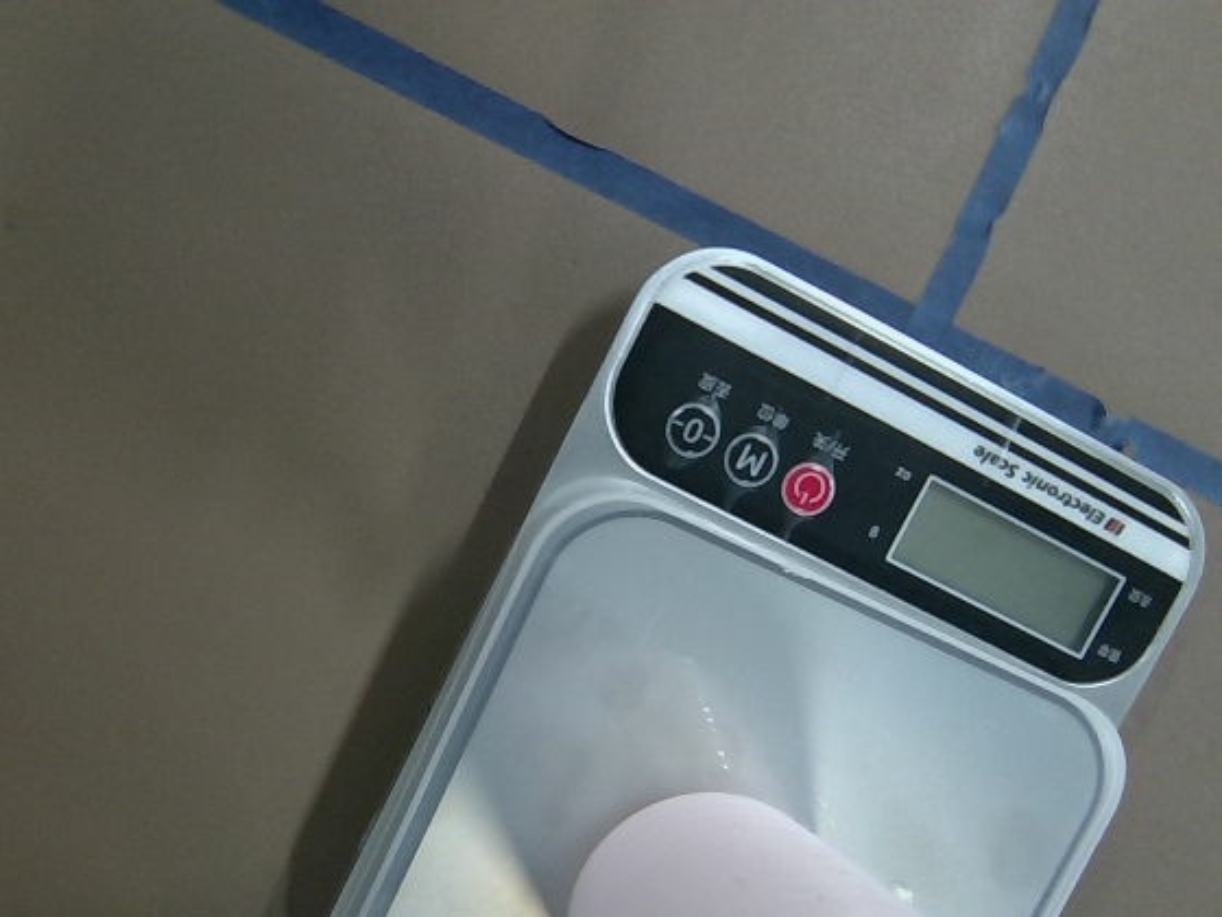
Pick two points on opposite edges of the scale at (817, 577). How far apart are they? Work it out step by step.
Real span ≈ 15.1 cm
Edge pixels: (476, 622), (1059, 911)
Apparent span = √((1059 − 476)² + (911 − 622)²) = 651 px
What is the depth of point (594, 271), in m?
0.231
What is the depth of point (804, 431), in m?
0.224
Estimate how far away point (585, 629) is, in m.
0.214
